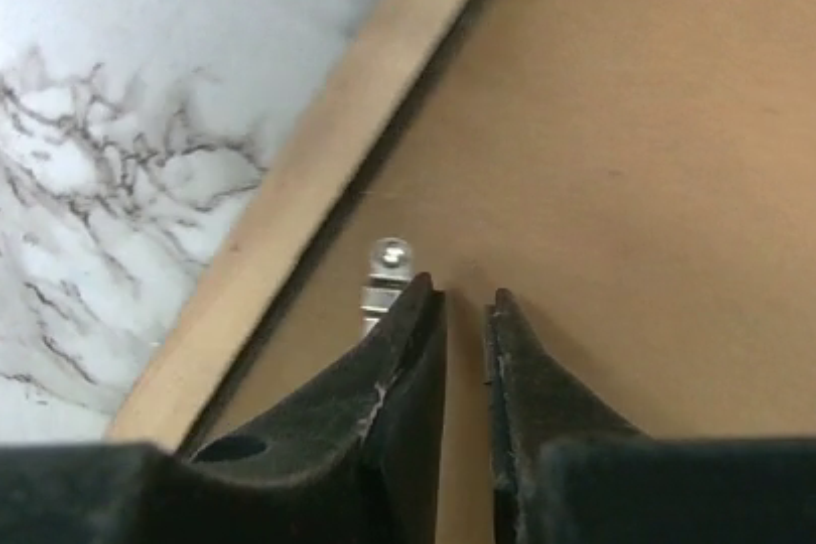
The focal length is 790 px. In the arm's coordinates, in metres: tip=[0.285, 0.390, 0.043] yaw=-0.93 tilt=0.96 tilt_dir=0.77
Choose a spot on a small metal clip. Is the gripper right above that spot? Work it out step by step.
Small metal clip: pixel (389, 266)
Where the gripper would land: (477, 305)
Gap right in the picture ≈ -0.019 m
Gap up in the picture ≈ 0.008 m
Picture right, in the arm's axes = (cos(yaw), sin(yaw)) = (cos(-0.93), sin(-0.93)) = (0.598, -0.802)
Picture up, in the arm's axes = (-sin(yaw), cos(yaw)) = (0.802, 0.598)
Move = gap right * picture right + gap up * picture up = -0.019 * (0.598, -0.802) + 0.008 * (0.802, 0.598) = (-0.005, 0.020) m
New position = tip + move = (0.285, 0.390) + (-0.005, 0.020) = (0.280, 0.410) m
Distance to move = sqrt((-0.005)^2 + 0.020^2) = 0.021 m
Lined up (within 0.02 m)? 0.021 >= 0.02, so no
